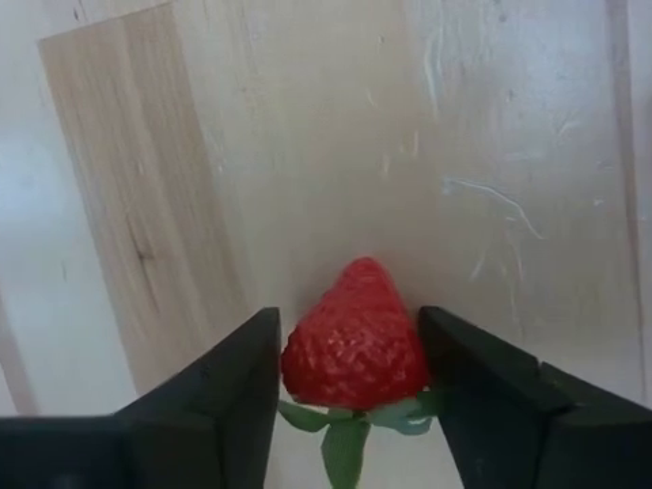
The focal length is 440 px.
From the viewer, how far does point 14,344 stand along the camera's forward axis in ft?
0.418

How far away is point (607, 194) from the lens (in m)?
0.099

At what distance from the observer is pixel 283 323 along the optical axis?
0.116m

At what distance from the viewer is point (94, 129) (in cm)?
11.0

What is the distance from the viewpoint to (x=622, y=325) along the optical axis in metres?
0.105

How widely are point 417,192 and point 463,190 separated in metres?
0.010

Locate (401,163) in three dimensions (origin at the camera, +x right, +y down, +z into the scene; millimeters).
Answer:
(17, -19, 103)

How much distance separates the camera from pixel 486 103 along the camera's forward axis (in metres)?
0.098

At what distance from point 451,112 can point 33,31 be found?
0.341 feet

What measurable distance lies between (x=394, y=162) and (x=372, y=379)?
0.161ft

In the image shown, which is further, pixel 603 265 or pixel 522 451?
pixel 603 265

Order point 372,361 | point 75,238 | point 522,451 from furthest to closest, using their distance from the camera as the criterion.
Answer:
point 75,238
point 372,361
point 522,451

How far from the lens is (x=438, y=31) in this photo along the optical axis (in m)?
0.096

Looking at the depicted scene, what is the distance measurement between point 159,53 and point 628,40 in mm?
103

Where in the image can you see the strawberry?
(352, 338)

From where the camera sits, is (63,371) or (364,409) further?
(63,371)

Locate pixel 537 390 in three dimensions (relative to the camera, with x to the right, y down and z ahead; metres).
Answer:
(0.030, 0.021, 0.064)

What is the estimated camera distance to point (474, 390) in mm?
79
